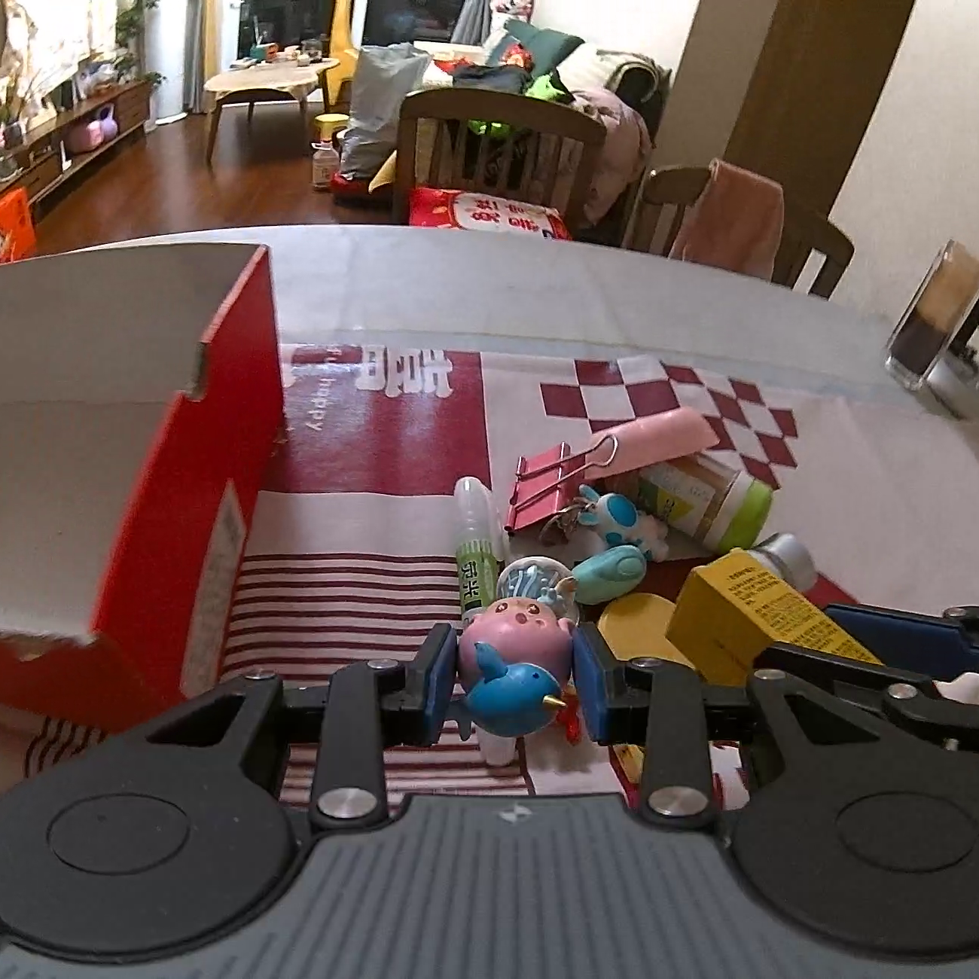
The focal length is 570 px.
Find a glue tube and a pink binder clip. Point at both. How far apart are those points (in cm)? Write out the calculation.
Glue tube: at (475, 552), depth ≈ 26.5 cm
Pink binder clip: at (550, 477), depth ≈ 29.2 cm
Offset in the image plane ≈ 5.2 cm
Depth offset = 29.2 − 26.5 = 2.7 cm
Straight-line distance = √(offset in the image plane² + depth offset²) = √(5.2² + 2.7²) = 5.9 cm
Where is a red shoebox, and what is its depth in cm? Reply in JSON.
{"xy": [99, 399], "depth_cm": 28.7}
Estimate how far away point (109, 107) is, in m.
2.167
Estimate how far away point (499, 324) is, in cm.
41.2
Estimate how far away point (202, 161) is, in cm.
243.3
